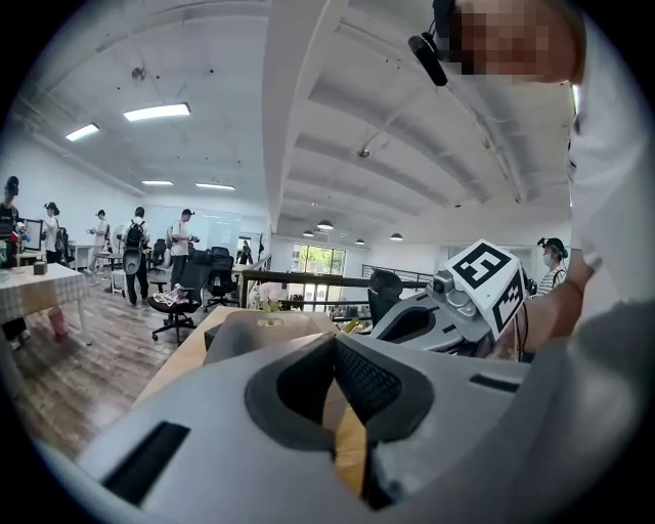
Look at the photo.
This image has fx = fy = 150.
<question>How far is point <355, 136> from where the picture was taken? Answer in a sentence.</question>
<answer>As far as I can tell, point <355, 136> is 2.65 m from the camera.</answer>
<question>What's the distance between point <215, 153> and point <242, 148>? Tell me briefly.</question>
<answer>Straight-line distance, point <215, 153> to point <242, 148>: 0.89 m.</answer>
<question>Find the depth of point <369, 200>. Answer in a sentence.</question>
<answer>Point <369, 200> sits 4.96 m from the camera.</answer>
